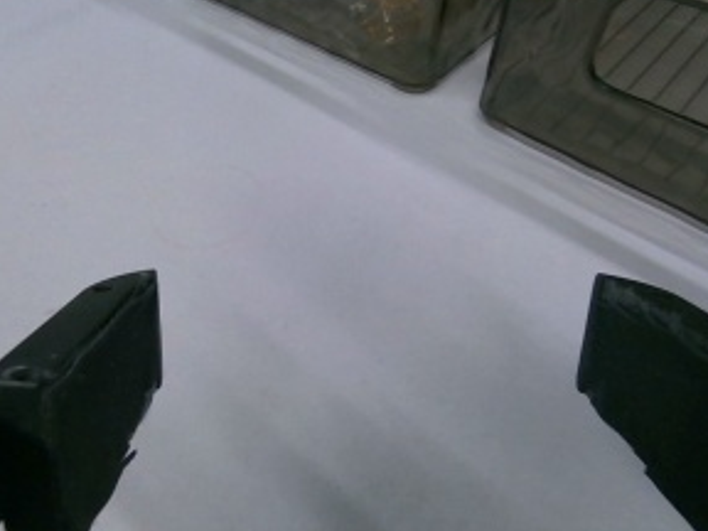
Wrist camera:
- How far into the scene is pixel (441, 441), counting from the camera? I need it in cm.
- 13.6 centimetres.
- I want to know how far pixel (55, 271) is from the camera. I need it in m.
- 0.166 metres.
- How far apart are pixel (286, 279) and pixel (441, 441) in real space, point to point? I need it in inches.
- 2.5 inches.
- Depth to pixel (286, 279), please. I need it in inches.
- 6.4 inches.
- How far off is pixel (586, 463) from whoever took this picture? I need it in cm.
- 13.3 centimetres.
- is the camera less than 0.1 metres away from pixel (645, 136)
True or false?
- False.
